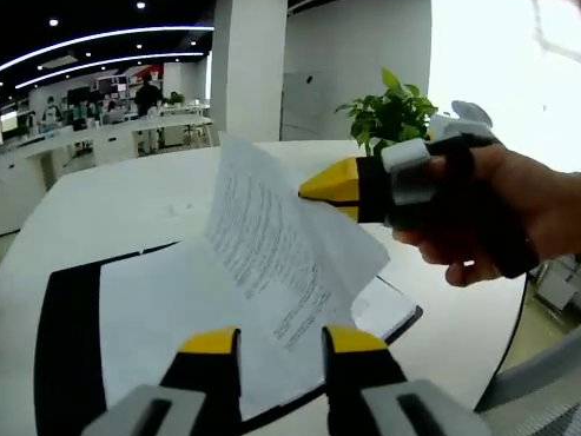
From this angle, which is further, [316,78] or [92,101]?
[92,101]

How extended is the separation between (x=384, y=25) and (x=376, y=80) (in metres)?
0.743

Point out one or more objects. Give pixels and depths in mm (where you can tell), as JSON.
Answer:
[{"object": "plant", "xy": [393, 117], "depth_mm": 748}, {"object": "page", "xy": [279, 251]}]

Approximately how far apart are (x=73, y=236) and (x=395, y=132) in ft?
3.067

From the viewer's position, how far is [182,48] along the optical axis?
5.005m

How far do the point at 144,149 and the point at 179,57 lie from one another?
3.378m

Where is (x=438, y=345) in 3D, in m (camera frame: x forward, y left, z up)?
(0.236, -0.184, -0.157)

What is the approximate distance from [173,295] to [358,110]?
2.811 ft

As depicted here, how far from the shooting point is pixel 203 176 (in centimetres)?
69.8

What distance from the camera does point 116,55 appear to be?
13.204ft

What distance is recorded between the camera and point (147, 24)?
3106mm

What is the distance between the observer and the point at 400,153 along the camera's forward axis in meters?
0.154

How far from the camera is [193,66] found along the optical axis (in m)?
5.578

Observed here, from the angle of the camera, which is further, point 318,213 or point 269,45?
point 269,45

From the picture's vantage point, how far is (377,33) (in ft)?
7.096

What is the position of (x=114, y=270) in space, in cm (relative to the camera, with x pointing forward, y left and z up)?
(30.7, 27.0, -8.2)

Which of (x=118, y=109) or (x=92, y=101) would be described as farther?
(x=92, y=101)

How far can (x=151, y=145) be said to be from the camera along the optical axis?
156.03 inches
